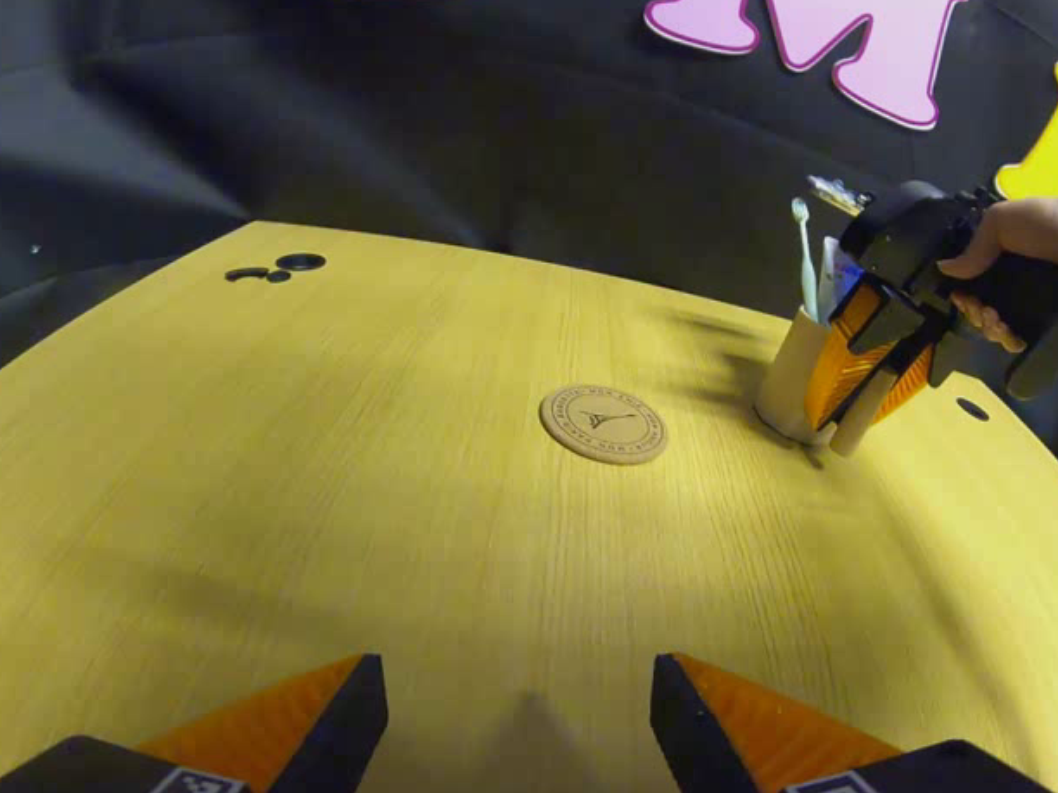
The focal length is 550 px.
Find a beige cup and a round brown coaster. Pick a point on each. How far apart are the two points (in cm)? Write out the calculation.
Beige cup: pixel (783, 380), depth ~ 39.1 cm
Round brown coaster: pixel (600, 420), depth ~ 36.9 cm
Difference in the image plane ~ 15.2 cm
Depth difference = 39.1 - 36.9 = 2.2 cm
Straight-line distance = sqrt(difference in the image plane**2 + depth difference**2) = sqrt(15.2**2 + 2.2**2) = 15.4 cm
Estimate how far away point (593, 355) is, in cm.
45.0
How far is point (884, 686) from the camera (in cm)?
21.0
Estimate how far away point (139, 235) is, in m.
0.502
